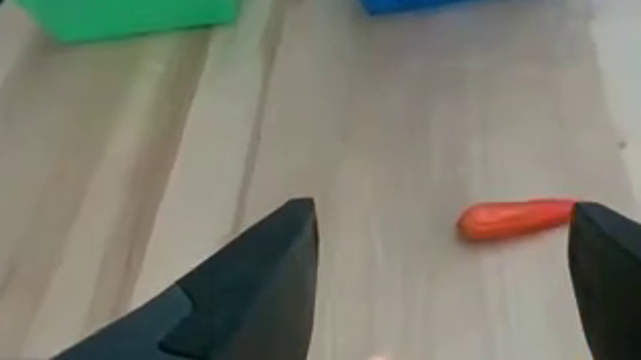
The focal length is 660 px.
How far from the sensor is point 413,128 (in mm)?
344

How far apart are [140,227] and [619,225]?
0.942 ft

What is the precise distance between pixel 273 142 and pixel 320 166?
0.03 m

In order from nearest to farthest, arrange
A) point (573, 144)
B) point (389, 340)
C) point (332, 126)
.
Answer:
point (389, 340)
point (573, 144)
point (332, 126)

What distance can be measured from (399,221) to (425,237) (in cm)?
1.6

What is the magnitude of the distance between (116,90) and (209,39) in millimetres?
65

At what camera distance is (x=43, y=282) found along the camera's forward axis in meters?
0.34

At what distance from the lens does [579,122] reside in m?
0.32

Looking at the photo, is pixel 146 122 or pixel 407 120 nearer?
pixel 407 120

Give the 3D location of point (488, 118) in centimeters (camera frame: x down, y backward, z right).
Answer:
(-3.2, -33.6, 8.8)

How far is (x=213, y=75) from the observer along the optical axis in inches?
15.98

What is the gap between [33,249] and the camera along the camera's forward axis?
0.35 metres

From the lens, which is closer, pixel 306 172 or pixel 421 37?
pixel 306 172

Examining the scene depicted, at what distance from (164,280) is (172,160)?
0.243 feet

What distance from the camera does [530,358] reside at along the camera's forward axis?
0.26 meters

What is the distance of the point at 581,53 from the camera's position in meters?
0.35

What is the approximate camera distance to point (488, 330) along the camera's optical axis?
0.27 meters

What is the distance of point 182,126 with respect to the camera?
38.5 cm

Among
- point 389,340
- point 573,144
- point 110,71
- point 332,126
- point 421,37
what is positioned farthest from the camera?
point 110,71

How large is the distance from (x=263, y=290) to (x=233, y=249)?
0.01 meters

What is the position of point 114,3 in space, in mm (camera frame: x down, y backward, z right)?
(-112, -418, -129)

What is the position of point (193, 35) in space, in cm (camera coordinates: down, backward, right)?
(-9.6, -43.4, -8.3)
